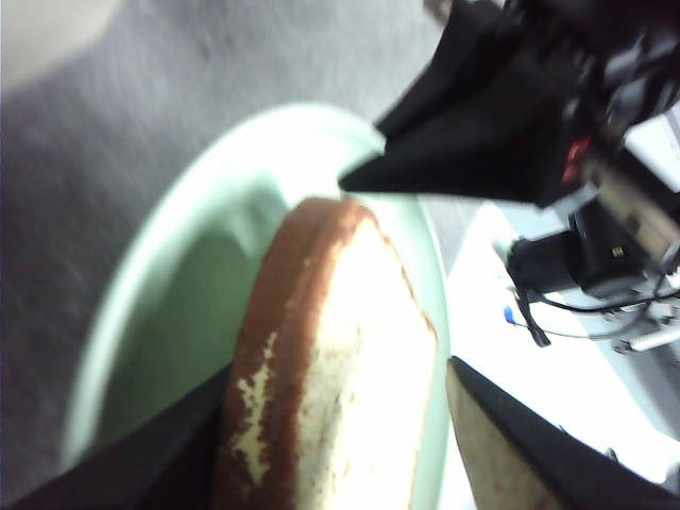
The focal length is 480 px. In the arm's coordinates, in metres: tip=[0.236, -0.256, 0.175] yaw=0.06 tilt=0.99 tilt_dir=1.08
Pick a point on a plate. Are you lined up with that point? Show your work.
Plate: at (164, 332)
Going straight down, the gripper lands at: (351, 371)
Gap right in the image ~ -0.041 m
Gap up in the image ~ 0.009 m
Image right, in the arm's axes = (cos(yaw), sin(yaw)) = (cos(0.06), sin(0.06)) = (0.998, 0.060)
Image up, in the arm's axes = (-sin(yaw), cos(yaw)) = (-0.060, 0.998)
Move = gap right * image right + gap up * image up = -0.041 * (0.998, 0.060) + 0.009 * (-0.060, 0.998) = (-0.041, 0.007) m
Goal = tip + move = (0.236, -0.256) + (-0.041, 0.007) = (0.195, -0.249) m
Length of the move = sqrt((-0.041)**2 + 0.007**2) = 0.042 m
Lined up (within 0.02 m)? 0.042 >= 0.02, so no
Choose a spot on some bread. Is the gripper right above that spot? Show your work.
Bread: at (326, 397)
Going straight down, the gripper lands at: (351, 371)
Gap right in the image ~ -0.020 m
Gap up in the image ~ -0.010 m
Image right, in the arm's axes = (cos(yaw), sin(yaw)) = (cos(0.06), sin(0.06)) = (0.998, 0.060)
Image up, in the arm's axes = (-sin(yaw), cos(yaw)) = (-0.060, 0.998)
Move = gap right * image right + gap up * image up = -0.020 * (0.998, 0.060) + (-0.010) * (-0.060, 0.998) = (-0.019, -0.011) m
Goal = tip + move = (0.236, -0.256) + (-0.019, -0.011) = (0.217, -0.267) m
Length of the move = sqrt((-0.019)**2 + (-0.011)**2) = 0.022 m
Lined up (within 0.02 m)? 0.022 >= 0.02, so no
